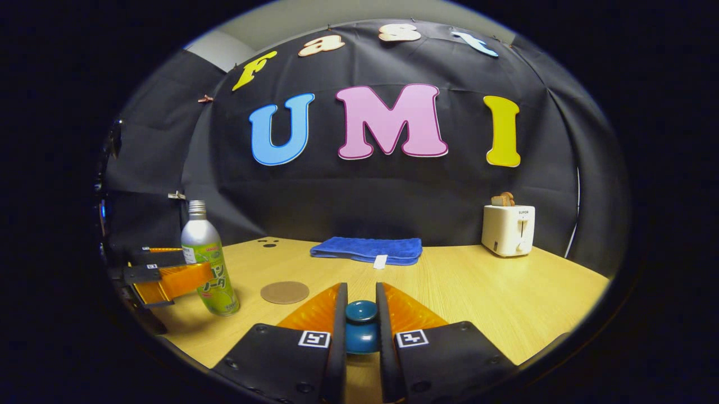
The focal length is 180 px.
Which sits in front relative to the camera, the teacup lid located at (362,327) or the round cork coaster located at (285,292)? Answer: The teacup lid.
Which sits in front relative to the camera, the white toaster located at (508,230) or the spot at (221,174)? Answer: The white toaster located at (508,230).
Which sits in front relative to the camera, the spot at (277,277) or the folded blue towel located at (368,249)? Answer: The spot at (277,277).
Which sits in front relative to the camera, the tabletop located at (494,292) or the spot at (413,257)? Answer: The tabletop located at (494,292).
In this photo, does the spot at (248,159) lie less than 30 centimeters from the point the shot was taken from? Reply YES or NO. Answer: NO.
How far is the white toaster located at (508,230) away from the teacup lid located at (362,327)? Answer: Approx. 51.3 centimeters.
